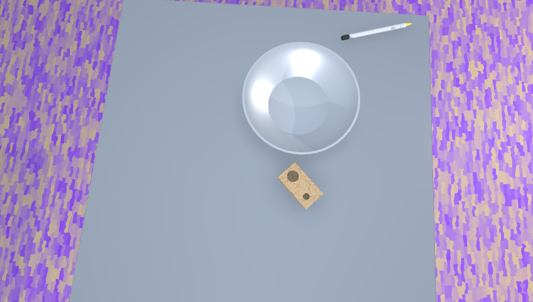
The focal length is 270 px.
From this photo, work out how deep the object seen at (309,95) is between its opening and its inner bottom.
3.9 cm
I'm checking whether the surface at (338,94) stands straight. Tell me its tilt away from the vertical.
49 degrees
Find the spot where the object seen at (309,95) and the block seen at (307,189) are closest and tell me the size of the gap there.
1.8 cm
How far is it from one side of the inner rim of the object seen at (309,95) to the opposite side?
16.4 cm
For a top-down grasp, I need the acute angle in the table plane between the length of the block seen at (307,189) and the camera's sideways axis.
49 degrees
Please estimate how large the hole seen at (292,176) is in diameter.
1.7 cm
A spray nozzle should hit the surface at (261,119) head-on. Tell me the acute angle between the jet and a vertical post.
42 degrees
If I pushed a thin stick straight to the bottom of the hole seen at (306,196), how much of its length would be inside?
1.2 cm
